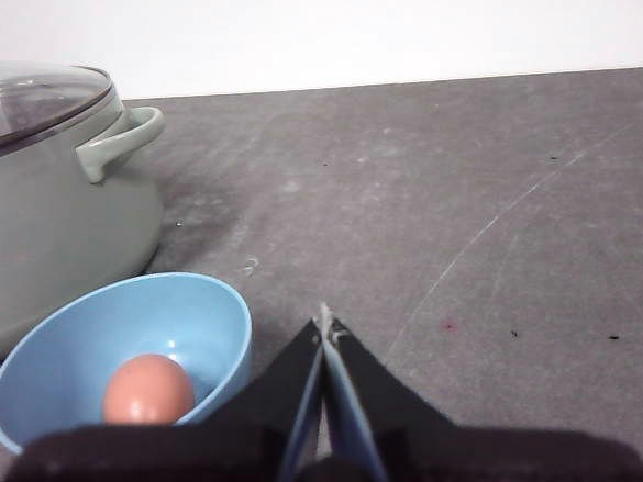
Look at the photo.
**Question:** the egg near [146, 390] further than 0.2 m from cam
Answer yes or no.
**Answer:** yes

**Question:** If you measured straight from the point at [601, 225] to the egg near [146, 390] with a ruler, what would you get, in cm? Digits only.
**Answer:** 32.9

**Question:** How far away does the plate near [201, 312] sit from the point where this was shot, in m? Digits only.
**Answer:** 0.289

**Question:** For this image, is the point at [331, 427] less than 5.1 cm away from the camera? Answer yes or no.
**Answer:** no

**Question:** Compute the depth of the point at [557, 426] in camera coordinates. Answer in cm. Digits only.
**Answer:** 23.8

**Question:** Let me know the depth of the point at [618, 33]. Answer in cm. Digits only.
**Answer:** 64.2

